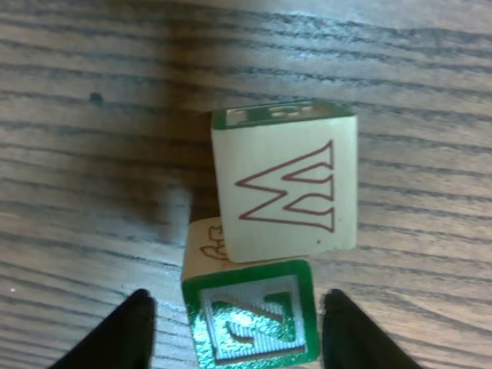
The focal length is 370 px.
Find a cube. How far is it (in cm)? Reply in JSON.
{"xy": [250, 299], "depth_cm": 8.6}
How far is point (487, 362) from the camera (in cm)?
13.4
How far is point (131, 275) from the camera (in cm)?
11.7
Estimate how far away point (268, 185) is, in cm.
7.7
